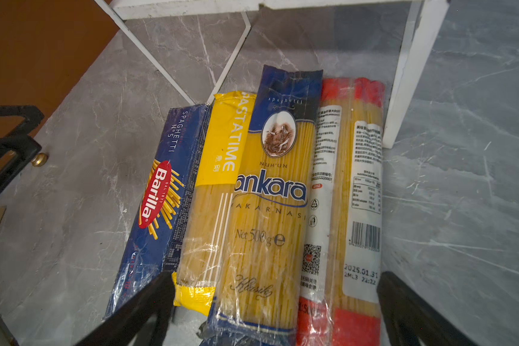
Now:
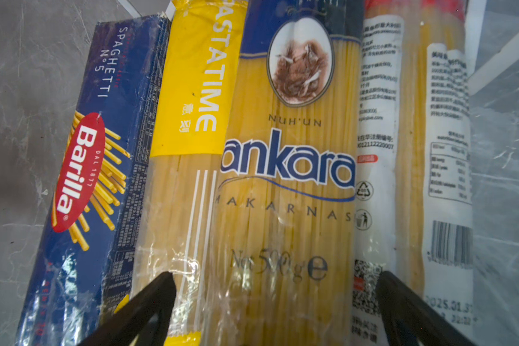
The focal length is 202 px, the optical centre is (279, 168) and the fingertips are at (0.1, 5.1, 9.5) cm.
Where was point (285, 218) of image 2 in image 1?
[264, 214]
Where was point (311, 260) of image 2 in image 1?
[276, 236]
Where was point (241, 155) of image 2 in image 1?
[245, 182]
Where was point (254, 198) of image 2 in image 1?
[250, 204]
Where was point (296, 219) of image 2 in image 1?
[270, 215]
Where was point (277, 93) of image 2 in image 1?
[265, 150]
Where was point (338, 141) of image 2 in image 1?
[296, 176]
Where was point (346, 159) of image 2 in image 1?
[300, 185]
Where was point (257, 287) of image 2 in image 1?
[248, 247]
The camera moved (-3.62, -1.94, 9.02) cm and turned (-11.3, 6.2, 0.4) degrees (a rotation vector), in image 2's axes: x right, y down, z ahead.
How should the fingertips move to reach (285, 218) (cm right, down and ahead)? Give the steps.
In image 1: (264, 214)
Lens distortion: small
Without the rotation = (264, 214) rotated by (11.3, -6.2, -0.4) degrees = (243, 174)
Shift in y = 174 - 218 = -44 px
Pixels from centre = 174 - 168 = 6 px
Depth = (focal length × move down - pixels from centre × move ahead) / shift = (202 × (-1.94) - 6 × 9.02) / (-44) = (-391.88 - 54.12) / (-44) = -446 / (-44) = 10.1 cm
Right of the camera ≈ 0.3 cm
Down from the camera ≈ 2.3 cm
Offset = (right, down, depth) - fingertips = (0.3, 2.3, 10.1) - (0.1, 5.1, 9.5) = (0.2, -2.8, 0.6) cm
Between the fingers? no
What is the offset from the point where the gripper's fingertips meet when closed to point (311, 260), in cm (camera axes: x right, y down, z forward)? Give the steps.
In image 1: (276, 236)
Lens distortion: small
Without the rotation = (276, 236) rotated by (11.3, -6.2, -0.4) degrees = (255, 194)
Shift in y = 194 - 260 = -66 px
Pixels from centre = 194 - 168 = 26 px
Depth = (focal length × move down - pixels from centre × move ahead) / shift = (202 × (-1.94) - 26 × 9.02) / (-66) = (-391.88 - 234.52) / (-66) = -626.4 / (-66) = 9.5 cm
Right of the camera ≈ 1.5 cm
Down from the camera ≈ 4.1 cm
Offset = (right, down, depth) - fingertips = (1.5, 4.1, 9.5) - (0.1, 5.1, 9.5) = (1.4, -1.0, 0.0) cm
Between the fingers? yes
